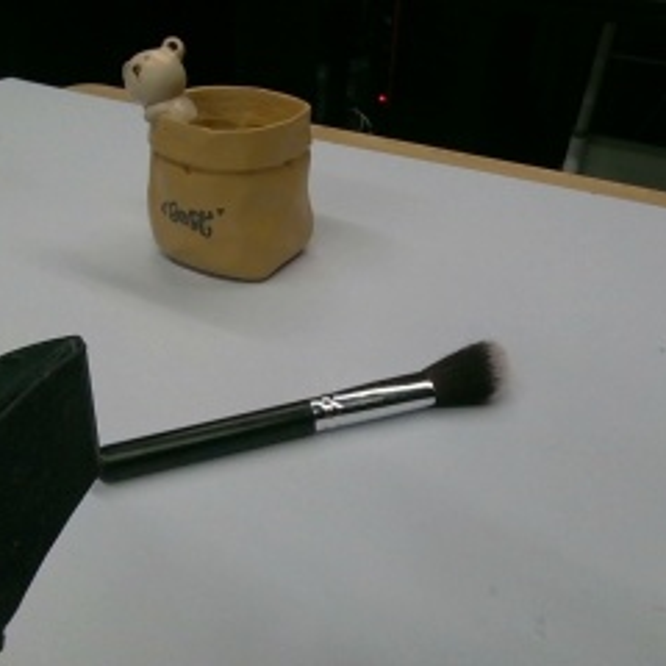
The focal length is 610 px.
To find the tan pouch-shaped holder at (231, 159) in a copy of this photo flipped top-to-bottom, should you look on the right or left? left
Would the tan pouch-shaped holder at (231, 159) be right of centre in a horizontally flipped copy of this image? yes
